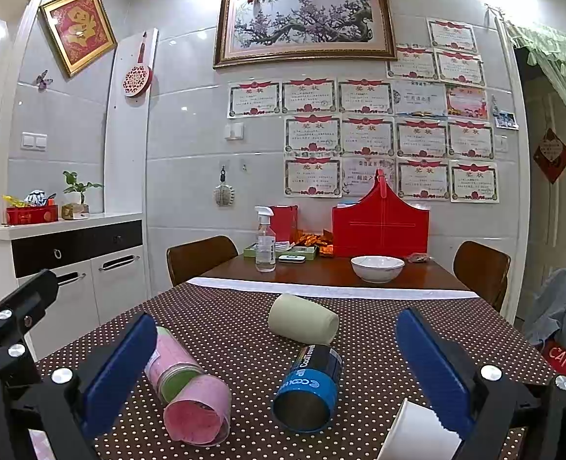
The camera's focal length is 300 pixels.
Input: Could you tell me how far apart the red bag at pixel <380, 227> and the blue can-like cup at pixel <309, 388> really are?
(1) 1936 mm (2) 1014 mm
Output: (2)
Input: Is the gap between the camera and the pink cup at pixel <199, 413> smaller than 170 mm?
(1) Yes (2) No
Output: (2)
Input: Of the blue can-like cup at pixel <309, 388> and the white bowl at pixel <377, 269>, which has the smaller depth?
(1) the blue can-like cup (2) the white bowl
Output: (1)
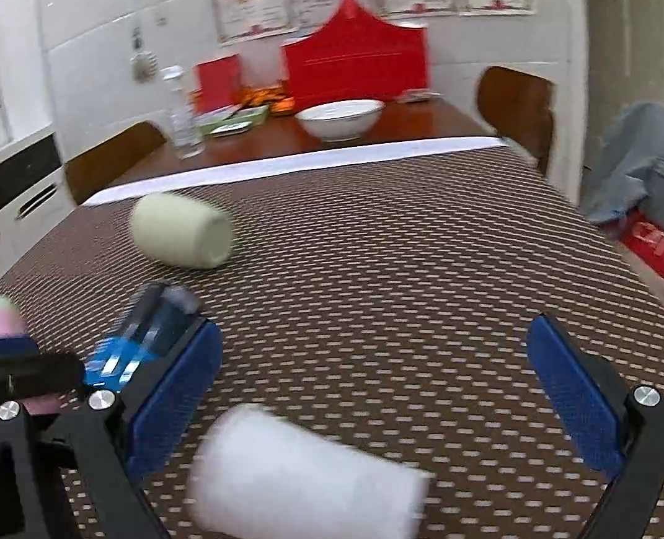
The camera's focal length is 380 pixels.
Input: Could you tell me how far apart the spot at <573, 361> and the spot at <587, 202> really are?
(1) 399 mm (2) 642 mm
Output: (2)
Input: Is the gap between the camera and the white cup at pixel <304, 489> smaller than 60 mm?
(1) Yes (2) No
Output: (2)
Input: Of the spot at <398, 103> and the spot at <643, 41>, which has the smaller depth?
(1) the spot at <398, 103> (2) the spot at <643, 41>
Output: (1)
